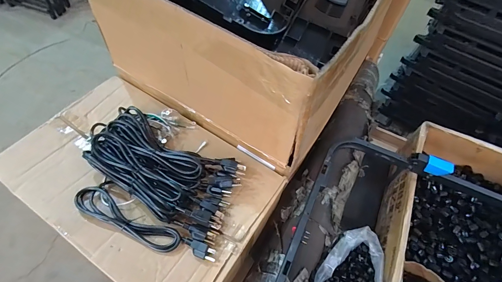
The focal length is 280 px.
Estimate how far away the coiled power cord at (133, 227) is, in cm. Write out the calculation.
Endpoints: (80, 189), (215, 260)
Actual size ≈ 29.0 cm
Size in the image = √((215 − 80)² + (260 − 189)²) = 153 px
Distance = focal length × actual size / size in the image = 280 × 29.0 / 153 = 53.1 cm
